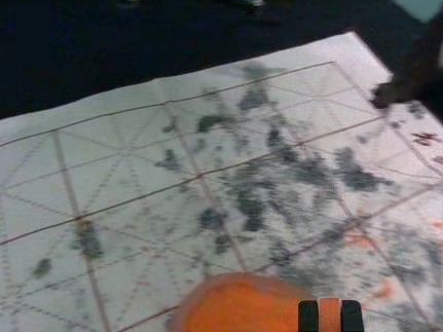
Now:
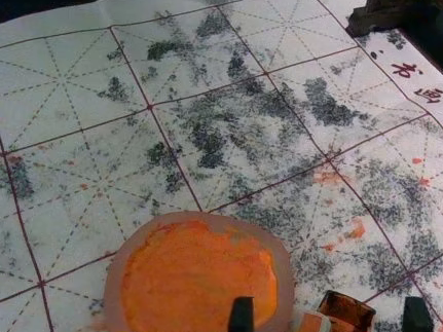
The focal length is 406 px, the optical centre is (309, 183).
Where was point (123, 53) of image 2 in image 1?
[176, 127]
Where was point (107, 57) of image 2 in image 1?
[163, 130]
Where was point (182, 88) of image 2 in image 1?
[227, 158]
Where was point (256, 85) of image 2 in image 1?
[292, 155]
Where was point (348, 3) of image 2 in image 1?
[372, 77]
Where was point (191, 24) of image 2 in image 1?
[234, 98]
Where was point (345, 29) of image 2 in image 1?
[370, 101]
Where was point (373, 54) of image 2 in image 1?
[395, 125]
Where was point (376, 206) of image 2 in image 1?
[402, 267]
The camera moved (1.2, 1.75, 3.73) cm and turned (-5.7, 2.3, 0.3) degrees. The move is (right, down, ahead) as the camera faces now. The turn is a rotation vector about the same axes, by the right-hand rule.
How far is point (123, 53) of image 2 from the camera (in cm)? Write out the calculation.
In image 1: (176, 127)
Lens distortion: small
With the camera's turn undone = (176, 127) rotated by (5.7, -2.3, -0.3) degrees = (155, 85)
Disparity in x = 155 - 123 = 32 px
Pixels from centre = 155 - 309 = -154 px
Depth = (focal length · move right - pixels from centre · move ahead) / disparity = (406 · 1.2 - (-154) · 3.73) / 32 = (487.2 - (-574.42)) / 32 = 1061.62 / 32 = 33.2 cm
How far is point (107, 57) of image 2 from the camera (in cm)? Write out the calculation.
In image 1: (163, 130)
Lens distortion: small
With the camera's turn undone = (163, 130) rotated by (5.7, -2.3, -0.3) degrees = (141, 88)
Disparity in x = 141 - 107 = 34 px
Pixels from centre = 141 - 309 = -168 px
Depth = (focal length · move right - pixels from centre · move ahead) / disparity = (406 · 1.2 - (-168) · 3.73) / 34 = (487.2 - (-626.64)) / 34 = 1113.84 / 34 = 32.8 cm
